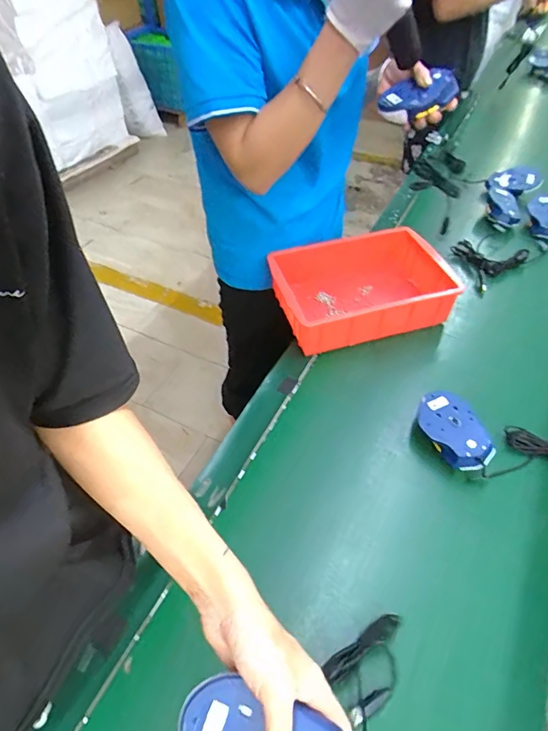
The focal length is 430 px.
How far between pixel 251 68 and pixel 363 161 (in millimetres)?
2339

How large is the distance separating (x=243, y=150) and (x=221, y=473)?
0.45 m

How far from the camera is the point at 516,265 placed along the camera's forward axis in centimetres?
87.4

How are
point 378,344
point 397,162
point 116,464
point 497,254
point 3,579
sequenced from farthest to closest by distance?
1. point 397,162
2. point 497,254
3. point 378,344
4. point 116,464
5. point 3,579

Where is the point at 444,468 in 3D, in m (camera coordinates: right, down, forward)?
(0.237, 0.143, 0.603)

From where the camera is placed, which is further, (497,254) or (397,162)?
(397,162)

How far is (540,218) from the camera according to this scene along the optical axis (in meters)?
0.92

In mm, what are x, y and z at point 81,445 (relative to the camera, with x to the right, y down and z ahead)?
(-159, 66, 358)

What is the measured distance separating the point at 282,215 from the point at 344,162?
141 millimetres

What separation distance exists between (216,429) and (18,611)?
1.20 meters

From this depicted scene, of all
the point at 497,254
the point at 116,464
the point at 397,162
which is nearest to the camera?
the point at 116,464

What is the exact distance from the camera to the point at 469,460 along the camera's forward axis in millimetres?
564

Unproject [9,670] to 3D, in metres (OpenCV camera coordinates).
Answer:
(-0.179, 0.206, 0.294)

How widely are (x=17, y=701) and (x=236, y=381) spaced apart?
0.71 meters

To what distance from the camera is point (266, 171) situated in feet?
2.03

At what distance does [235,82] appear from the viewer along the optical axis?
55.8cm

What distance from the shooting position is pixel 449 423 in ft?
1.96

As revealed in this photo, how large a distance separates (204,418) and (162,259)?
3.138 feet

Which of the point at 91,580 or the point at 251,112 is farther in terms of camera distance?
the point at 251,112

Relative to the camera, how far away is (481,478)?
58.5cm

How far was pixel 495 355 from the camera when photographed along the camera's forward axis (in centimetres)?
71.4

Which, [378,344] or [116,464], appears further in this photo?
[378,344]

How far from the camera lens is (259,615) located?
320 mm
